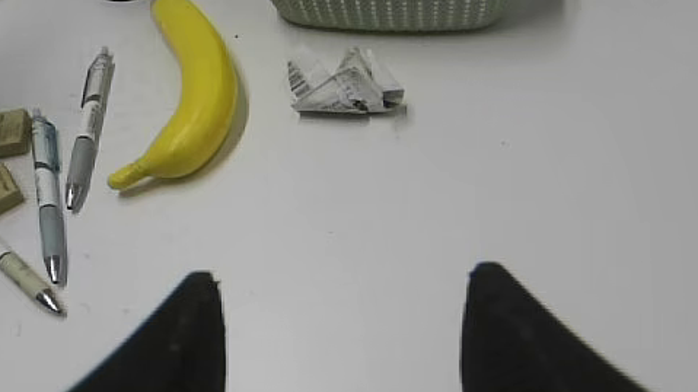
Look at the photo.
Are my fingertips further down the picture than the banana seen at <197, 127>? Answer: yes
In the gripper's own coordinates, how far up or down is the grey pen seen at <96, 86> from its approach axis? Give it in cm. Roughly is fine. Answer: down 8 cm
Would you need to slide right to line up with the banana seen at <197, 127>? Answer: no
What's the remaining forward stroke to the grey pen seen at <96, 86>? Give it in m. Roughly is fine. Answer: around 0.38 m
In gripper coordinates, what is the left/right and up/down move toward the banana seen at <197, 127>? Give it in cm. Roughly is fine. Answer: left 8 cm, then down 8 cm
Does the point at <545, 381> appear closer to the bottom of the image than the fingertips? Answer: yes
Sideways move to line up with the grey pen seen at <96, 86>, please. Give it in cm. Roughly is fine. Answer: left 17 cm
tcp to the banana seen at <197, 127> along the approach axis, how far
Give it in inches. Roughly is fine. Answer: around 12 in
